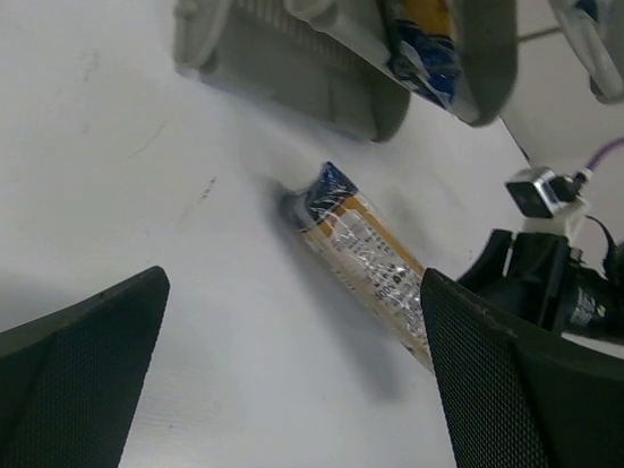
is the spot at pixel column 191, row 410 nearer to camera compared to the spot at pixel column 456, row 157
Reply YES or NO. YES
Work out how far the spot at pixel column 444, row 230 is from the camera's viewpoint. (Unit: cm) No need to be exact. 62 cm.
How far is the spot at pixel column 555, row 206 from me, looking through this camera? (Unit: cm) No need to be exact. That's 37 cm.
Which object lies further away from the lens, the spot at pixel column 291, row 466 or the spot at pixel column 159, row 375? The spot at pixel column 291, row 466 is deeper.
